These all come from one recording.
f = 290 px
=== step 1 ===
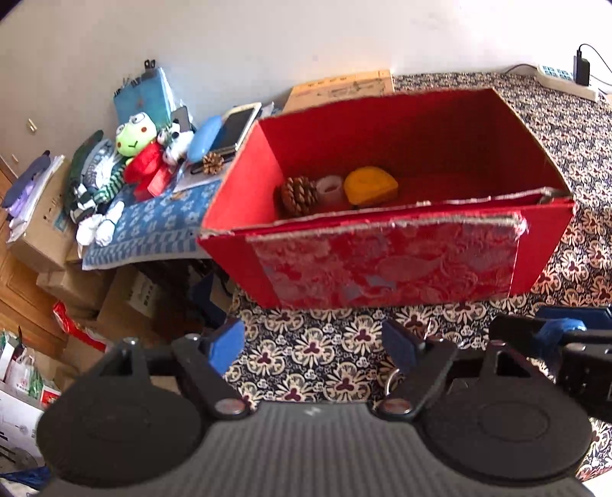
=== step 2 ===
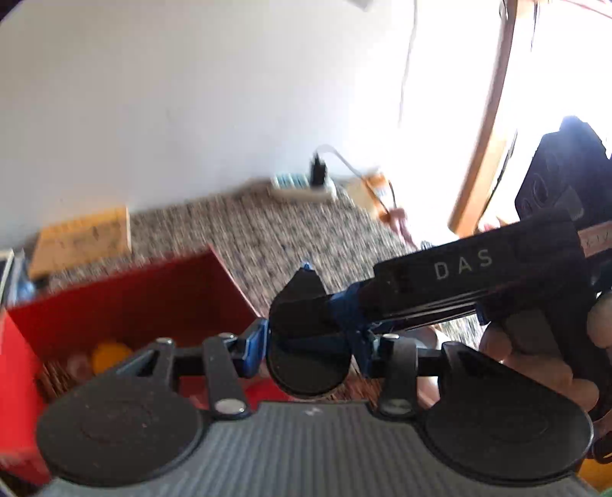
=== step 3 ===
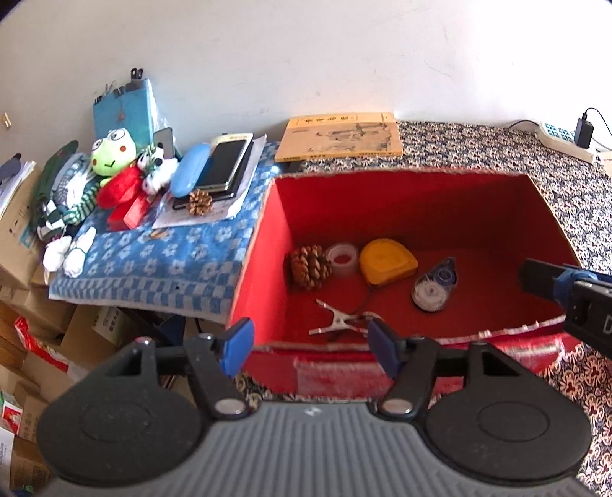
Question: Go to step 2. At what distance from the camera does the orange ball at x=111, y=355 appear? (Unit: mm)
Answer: 265 millimetres

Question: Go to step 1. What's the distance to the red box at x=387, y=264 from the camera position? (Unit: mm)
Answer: 204 millimetres

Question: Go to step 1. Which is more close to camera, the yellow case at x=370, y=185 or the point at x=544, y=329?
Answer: the point at x=544, y=329

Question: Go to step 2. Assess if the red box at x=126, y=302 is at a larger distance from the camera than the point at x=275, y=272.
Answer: no

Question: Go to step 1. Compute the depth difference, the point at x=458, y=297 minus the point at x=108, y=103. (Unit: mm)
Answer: -451 millimetres

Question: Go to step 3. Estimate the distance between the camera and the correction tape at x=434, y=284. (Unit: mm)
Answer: 301 millimetres

